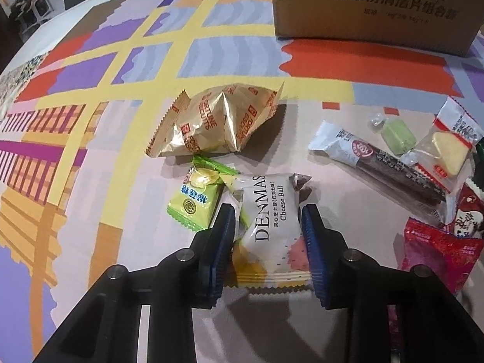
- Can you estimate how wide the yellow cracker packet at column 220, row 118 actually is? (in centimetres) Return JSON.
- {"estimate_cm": 3.9}
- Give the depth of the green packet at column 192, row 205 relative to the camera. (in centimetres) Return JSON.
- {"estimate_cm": 13.8}
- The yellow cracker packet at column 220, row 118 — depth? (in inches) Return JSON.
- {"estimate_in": 5.2}
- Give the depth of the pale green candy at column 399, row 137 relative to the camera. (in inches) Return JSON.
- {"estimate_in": 5.9}
